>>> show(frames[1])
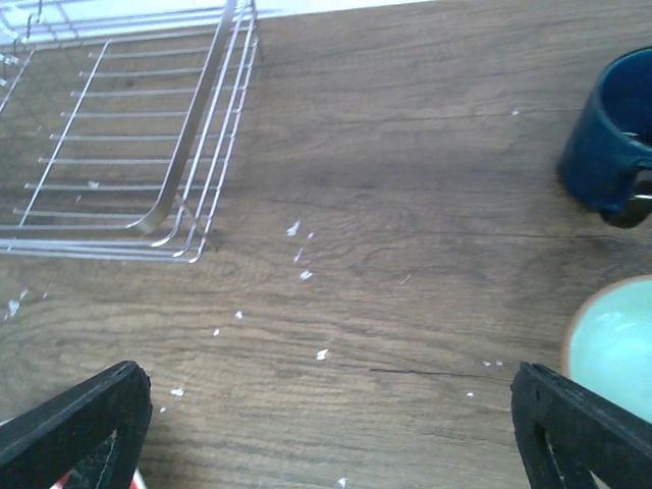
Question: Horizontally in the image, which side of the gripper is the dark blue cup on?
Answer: right

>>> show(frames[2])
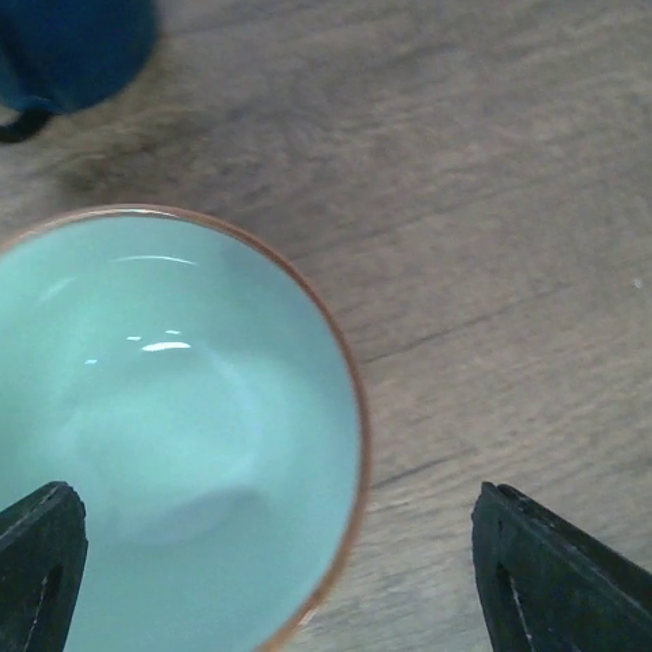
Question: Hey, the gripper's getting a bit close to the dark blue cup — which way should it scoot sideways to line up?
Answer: left

